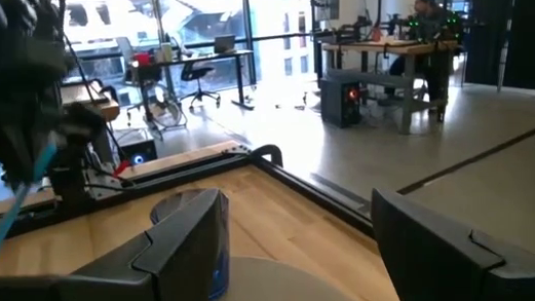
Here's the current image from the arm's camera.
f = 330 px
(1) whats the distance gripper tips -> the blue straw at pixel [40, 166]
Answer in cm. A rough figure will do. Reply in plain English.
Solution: I estimate 33 centimeters.
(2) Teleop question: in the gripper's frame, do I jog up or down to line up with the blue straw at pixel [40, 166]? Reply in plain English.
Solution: Go down.
